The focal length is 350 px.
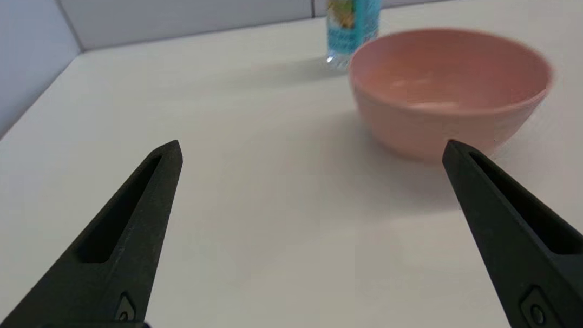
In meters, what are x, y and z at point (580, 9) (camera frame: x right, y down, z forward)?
(0.421, -0.225, 0.507)

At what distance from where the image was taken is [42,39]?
0.512 metres

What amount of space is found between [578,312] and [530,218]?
0.026 meters

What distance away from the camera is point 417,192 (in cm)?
27.4

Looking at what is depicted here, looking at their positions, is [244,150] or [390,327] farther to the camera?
[244,150]

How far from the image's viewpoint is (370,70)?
0.324 metres

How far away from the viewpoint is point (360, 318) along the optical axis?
204 millimetres

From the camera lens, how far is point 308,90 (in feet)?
1.357

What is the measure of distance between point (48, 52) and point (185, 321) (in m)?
0.503

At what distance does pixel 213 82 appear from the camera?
0.457 meters

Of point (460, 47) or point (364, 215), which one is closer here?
point (364, 215)

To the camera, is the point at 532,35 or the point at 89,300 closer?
the point at 89,300

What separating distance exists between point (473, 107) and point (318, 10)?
365 mm

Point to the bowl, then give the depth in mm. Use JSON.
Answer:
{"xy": [447, 89], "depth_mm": 338}

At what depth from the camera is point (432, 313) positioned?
0.662ft

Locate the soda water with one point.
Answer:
(352, 11)

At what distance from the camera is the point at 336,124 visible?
1.165ft

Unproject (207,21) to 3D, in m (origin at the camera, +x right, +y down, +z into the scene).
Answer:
(-0.142, -0.241, 0.591)

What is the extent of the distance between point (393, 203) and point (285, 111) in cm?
16.8
